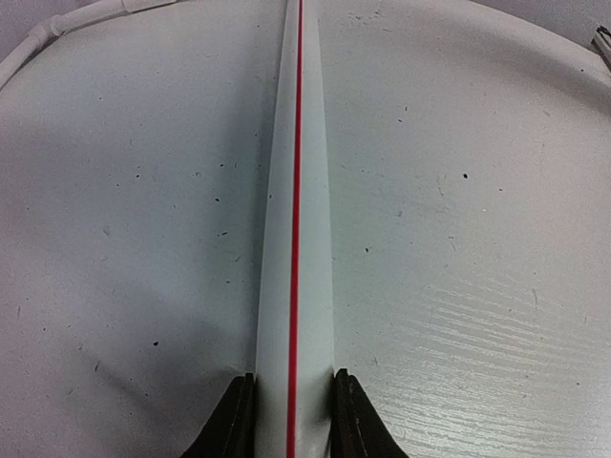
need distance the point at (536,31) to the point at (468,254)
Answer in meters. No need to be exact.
~0.33 m

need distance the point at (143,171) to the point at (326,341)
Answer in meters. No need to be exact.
~0.12 m

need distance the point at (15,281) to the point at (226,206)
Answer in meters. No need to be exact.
~0.12 m

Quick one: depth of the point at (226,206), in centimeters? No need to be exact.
~14 cm

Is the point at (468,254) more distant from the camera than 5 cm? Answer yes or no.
yes

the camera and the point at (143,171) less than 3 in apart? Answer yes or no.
no

